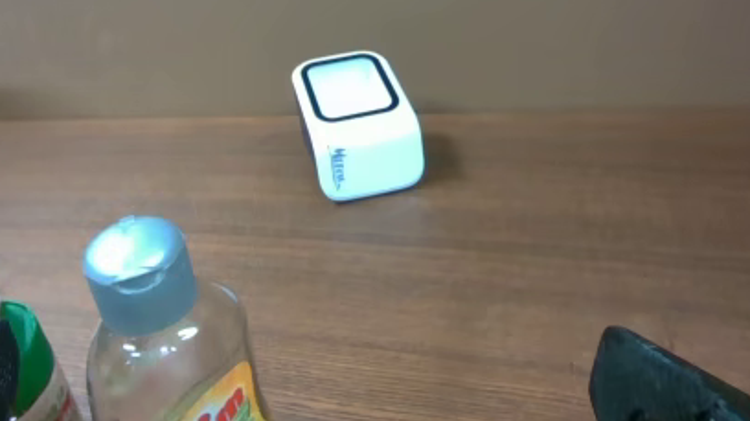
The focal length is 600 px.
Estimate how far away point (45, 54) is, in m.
0.737
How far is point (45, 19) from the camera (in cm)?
71.2
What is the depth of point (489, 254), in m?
0.411
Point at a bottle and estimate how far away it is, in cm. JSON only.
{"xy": [177, 405], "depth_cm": 18.6}
